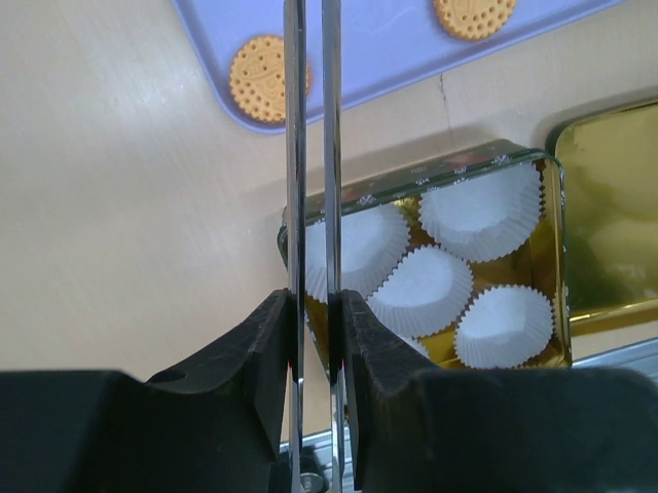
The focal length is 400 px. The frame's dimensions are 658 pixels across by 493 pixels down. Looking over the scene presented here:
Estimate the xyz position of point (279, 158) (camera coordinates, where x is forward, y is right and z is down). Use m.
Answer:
(0.267, -0.035, -0.062)

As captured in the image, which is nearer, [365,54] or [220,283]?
[365,54]

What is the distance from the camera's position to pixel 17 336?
1.016ft

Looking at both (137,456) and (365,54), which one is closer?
(137,456)

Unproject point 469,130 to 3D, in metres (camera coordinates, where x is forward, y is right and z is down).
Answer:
(0.267, 0.092, -0.081)

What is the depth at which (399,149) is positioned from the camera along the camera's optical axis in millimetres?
269

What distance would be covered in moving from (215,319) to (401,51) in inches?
9.10

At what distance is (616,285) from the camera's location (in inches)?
12.62

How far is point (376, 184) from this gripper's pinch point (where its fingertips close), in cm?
12.6

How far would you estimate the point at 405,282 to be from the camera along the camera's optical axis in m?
0.280

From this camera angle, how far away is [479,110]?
262mm

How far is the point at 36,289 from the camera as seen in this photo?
29.4 centimetres

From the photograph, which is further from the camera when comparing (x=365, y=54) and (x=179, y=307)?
(x=179, y=307)

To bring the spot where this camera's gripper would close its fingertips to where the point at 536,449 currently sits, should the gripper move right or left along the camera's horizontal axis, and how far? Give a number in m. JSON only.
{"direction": "right", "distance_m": 0.021}

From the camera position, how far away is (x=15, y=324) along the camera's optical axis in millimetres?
305

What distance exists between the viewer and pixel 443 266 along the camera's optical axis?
0.277 metres

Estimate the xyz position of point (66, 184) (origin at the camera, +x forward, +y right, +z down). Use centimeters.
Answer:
(26.5, -17.7, -4.5)

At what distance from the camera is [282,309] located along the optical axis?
123 millimetres

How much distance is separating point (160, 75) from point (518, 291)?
0.896 feet

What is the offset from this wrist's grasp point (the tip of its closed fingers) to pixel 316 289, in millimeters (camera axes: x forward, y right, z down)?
(124, -5, 9)

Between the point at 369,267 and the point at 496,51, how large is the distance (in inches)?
6.00

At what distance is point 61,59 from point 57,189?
0.269 feet

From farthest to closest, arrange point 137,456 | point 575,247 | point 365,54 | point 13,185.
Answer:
1. point 575,247
2. point 13,185
3. point 365,54
4. point 137,456

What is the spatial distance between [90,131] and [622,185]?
1.201 feet

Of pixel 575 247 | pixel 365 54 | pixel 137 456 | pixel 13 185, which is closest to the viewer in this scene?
pixel 137 456

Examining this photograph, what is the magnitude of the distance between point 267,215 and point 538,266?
0.189m

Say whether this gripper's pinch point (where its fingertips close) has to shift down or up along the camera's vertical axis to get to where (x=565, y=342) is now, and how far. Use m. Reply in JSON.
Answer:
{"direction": "down", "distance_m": 0.048}
